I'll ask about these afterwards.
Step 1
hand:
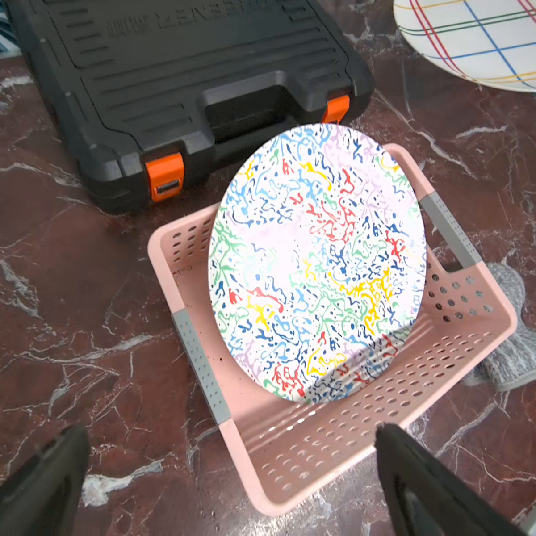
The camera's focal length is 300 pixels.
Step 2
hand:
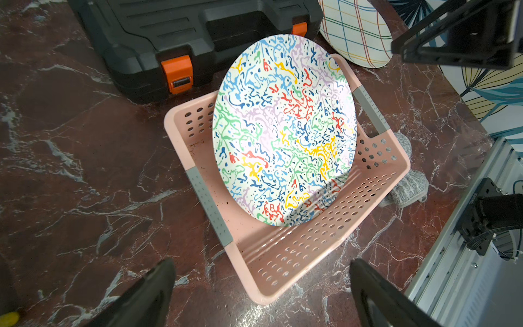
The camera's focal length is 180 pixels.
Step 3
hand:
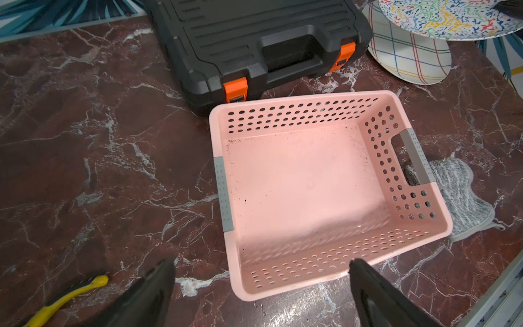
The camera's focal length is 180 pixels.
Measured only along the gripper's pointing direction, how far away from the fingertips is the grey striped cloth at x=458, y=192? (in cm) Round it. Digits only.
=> 20
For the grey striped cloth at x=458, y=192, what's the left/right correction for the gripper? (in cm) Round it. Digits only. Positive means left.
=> -35
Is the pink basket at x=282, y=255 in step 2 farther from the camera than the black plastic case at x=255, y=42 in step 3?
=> No
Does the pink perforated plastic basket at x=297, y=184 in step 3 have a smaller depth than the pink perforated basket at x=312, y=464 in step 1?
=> No
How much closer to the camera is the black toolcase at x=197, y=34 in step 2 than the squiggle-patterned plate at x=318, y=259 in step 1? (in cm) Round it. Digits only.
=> 6
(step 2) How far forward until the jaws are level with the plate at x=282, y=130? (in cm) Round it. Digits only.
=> 19
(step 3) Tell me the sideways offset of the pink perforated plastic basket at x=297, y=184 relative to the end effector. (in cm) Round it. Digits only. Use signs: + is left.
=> -6
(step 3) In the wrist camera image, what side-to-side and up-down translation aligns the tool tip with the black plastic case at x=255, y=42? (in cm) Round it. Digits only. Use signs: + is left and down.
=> [1, -12]
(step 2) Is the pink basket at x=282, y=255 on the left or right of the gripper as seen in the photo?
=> right
